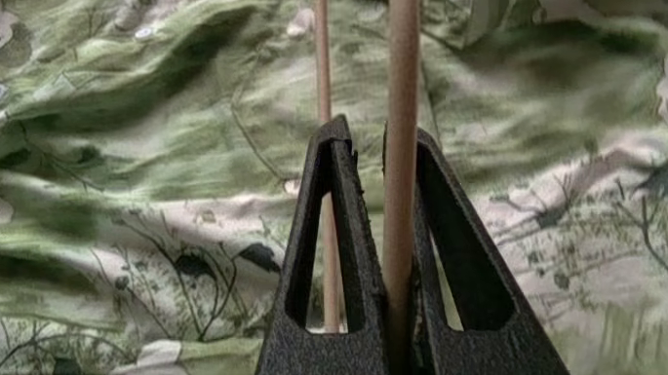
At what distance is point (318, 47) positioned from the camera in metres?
0.383

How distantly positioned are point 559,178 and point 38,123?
0.311 metres

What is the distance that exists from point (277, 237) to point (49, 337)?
0.133 meters

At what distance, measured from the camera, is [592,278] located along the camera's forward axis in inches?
12.11

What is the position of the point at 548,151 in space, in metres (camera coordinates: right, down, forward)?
(0.119, -0.020, 0.350)

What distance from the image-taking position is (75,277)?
35.2 cm

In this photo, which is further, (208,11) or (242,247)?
(208,11)

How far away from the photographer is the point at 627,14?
35.8 centimetres

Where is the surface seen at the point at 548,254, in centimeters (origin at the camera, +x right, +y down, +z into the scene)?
(10.7, 3.3, 31.5)

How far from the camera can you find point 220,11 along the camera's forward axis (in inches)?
15.77

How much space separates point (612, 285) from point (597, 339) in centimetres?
2.8

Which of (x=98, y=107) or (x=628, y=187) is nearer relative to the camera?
(x=628, y=187)

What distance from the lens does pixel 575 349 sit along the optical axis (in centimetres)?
29.3

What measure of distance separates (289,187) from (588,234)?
0.159 metres

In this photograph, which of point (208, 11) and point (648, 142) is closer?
point (648, 142)

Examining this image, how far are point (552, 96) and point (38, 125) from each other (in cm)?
31.2

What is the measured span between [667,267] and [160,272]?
0.258 meters

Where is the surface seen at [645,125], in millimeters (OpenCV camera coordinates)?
(169, -34, 341)

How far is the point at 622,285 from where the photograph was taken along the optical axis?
304 millimetres

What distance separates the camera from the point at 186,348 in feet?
1.044

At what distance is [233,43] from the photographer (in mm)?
406
